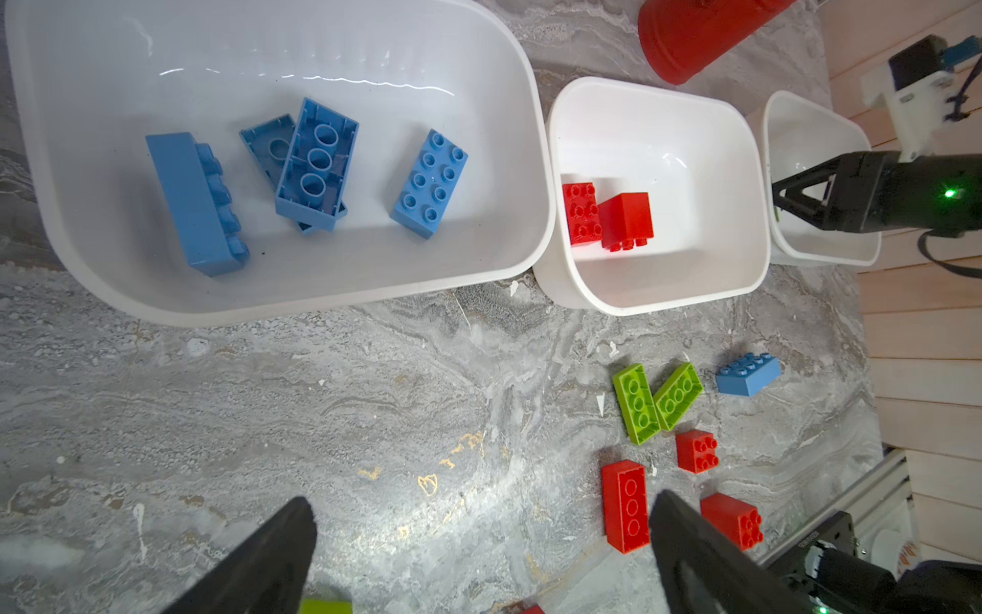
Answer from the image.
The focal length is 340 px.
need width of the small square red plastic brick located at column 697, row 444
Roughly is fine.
4 centimeters
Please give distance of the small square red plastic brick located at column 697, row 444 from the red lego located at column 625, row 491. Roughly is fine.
10 centimeters
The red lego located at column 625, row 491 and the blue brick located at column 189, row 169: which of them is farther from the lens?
the red lego
